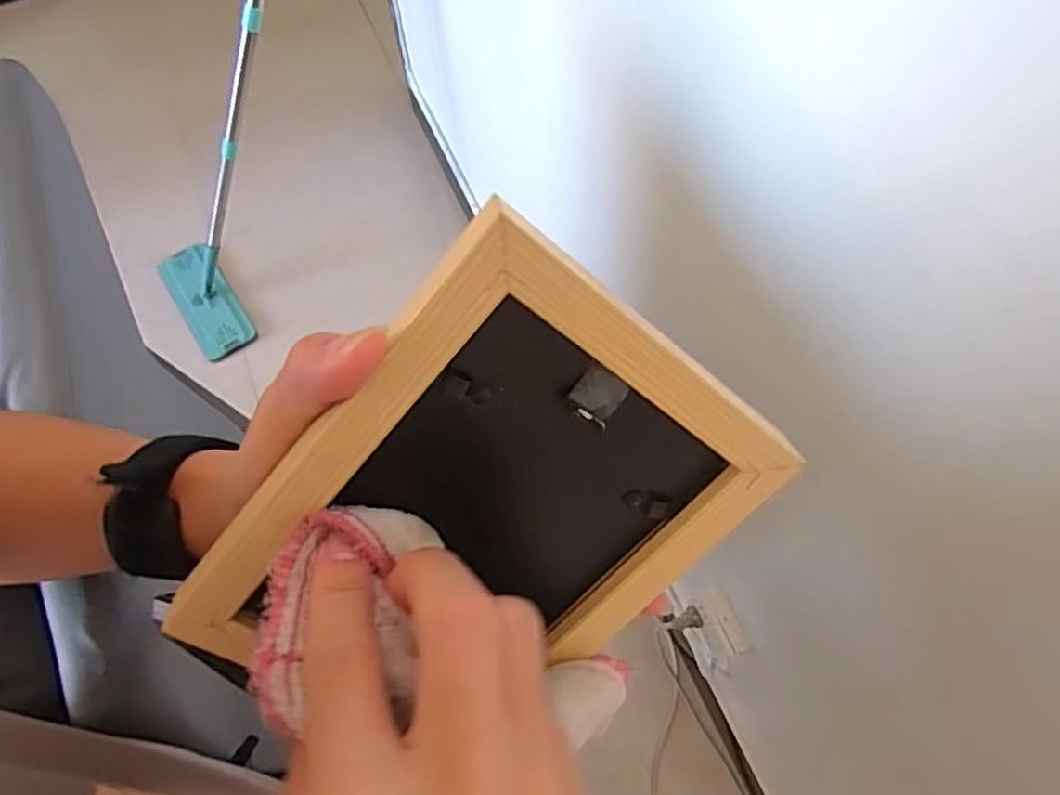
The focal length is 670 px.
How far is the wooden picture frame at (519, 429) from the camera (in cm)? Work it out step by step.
Edge pixels: (568, 255), (230, 663)
True size ≈ 15.9 cm
Size in the image = sqrt((568 - 230)^2 + (663 - 255)^2) = 530 px
Depth = focal length * true size / size in the image = 670 * 15.9 / 530 = 20.1 cm
